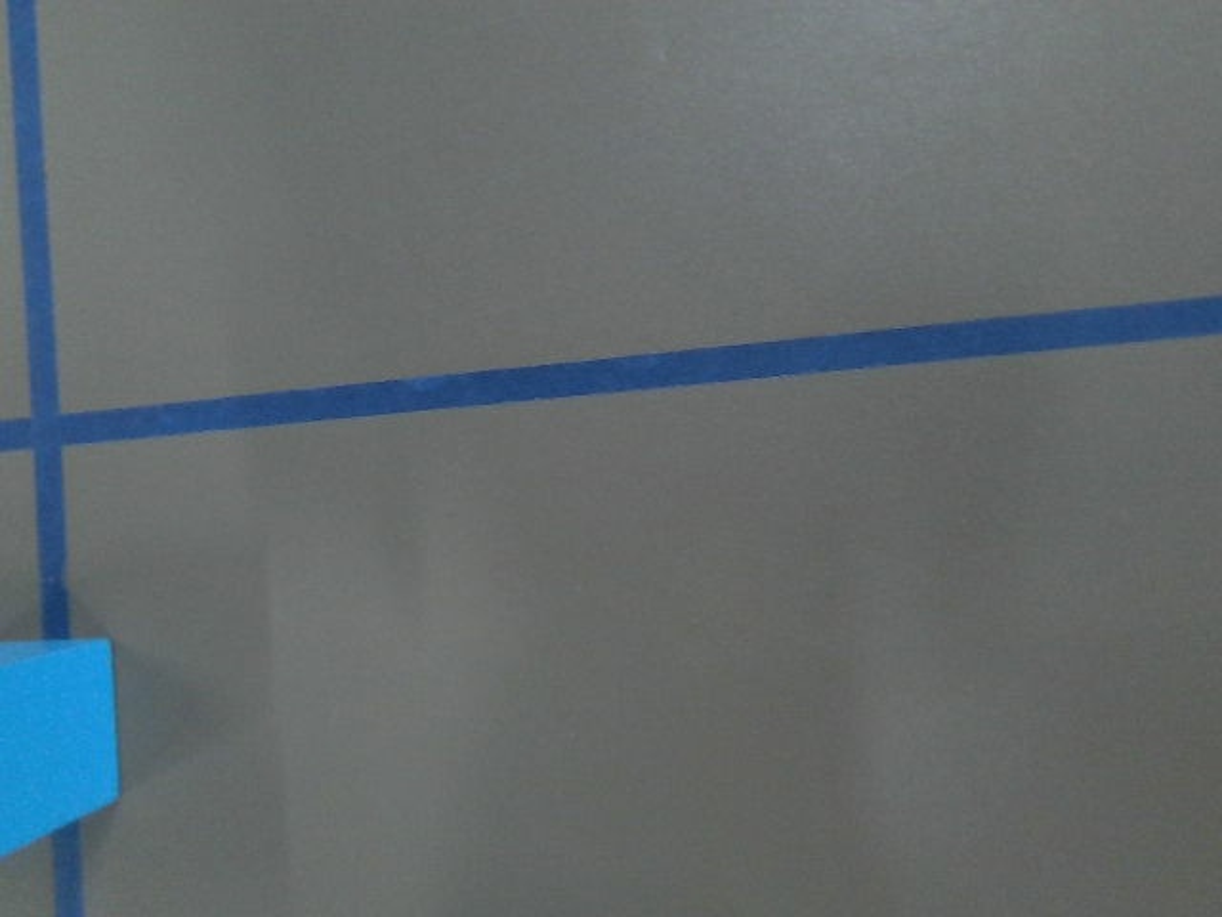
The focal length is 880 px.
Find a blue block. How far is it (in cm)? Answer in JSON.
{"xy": [58, 682], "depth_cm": 25.6}
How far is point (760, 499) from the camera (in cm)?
24.7
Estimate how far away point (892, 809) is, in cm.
24.1
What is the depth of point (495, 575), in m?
0.258
